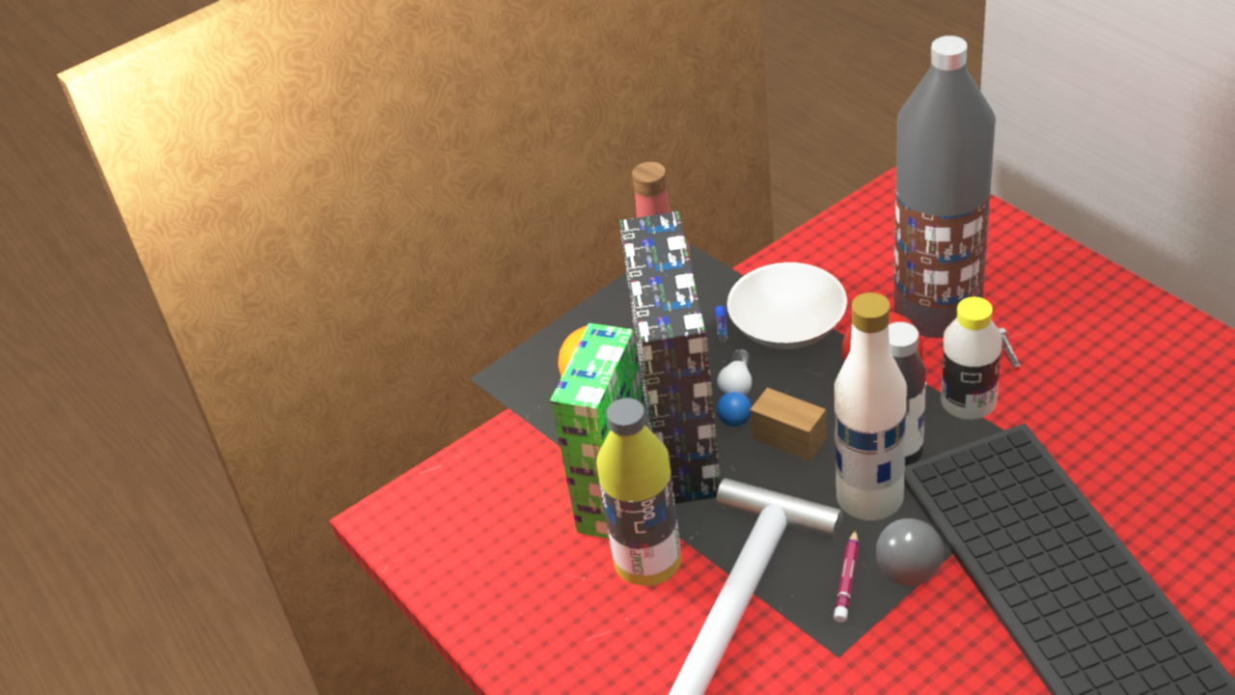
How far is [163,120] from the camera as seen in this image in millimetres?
1438

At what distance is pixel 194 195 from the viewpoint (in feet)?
4.923

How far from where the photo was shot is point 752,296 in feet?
5.200

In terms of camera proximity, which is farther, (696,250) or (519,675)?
(696,250)

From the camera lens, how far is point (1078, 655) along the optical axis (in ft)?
4.042

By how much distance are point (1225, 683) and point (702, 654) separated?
407mm

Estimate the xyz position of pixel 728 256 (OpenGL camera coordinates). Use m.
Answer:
(0.150, 0.123, -2.082)

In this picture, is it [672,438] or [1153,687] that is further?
[672,438]

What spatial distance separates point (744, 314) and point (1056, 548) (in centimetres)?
40.9

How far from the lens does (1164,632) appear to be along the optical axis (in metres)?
1.239

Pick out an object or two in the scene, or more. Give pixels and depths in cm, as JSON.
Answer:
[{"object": "box", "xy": [672, 351], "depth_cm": 128.5}, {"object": "pencil", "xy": [846, 579], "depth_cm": 132.0}]

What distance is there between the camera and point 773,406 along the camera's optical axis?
1437 mm

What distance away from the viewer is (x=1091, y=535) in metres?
1.321

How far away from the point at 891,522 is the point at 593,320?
1.316 feet

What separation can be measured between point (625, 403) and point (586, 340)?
0.337 feet

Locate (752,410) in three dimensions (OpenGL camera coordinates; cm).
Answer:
(12.5, -5.9, -143.7)

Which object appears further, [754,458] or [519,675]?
[754,458]

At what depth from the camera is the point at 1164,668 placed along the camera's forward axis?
3.990 ft
